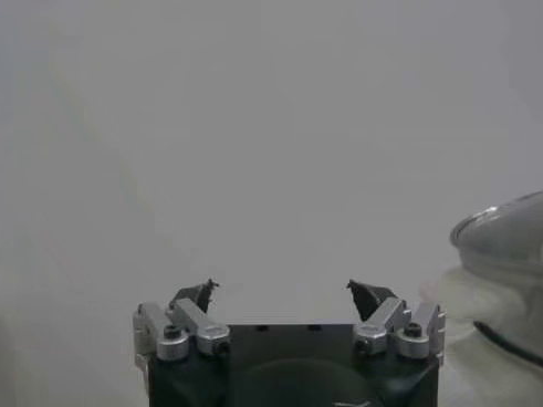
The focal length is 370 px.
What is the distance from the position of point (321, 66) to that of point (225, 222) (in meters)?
0.271

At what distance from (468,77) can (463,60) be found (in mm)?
27

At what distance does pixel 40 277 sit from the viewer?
1.740 ft

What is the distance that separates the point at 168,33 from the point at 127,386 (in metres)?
0.534

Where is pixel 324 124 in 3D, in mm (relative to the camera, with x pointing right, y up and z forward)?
(79, 118, 545)

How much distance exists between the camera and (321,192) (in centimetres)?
55.3

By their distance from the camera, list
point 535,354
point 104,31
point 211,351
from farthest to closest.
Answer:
1. point 104,31
2. point 535,354
3. point 211,351

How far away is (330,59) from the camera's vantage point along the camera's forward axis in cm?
53.9

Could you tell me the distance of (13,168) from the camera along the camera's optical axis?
51.3 cm

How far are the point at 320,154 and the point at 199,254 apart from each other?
236 mm

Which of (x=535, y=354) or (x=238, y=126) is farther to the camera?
(x=238, y=126)

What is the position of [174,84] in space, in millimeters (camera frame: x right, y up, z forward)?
(-141, 171, 521)

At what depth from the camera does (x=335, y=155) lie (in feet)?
1.806

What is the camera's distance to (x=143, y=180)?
0.529 meters

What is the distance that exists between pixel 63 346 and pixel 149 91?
407 mm

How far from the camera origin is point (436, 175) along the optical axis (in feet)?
1.861

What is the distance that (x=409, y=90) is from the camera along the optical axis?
0.555m

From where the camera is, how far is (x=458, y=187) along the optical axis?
0.571m

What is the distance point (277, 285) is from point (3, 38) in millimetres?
529

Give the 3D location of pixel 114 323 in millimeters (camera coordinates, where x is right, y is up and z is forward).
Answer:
(-240, -183, 545)

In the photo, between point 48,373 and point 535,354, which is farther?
point 48,373

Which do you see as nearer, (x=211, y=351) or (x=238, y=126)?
(x=211, y=351)

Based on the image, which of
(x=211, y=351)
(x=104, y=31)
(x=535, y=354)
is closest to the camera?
(x=211, y=351)
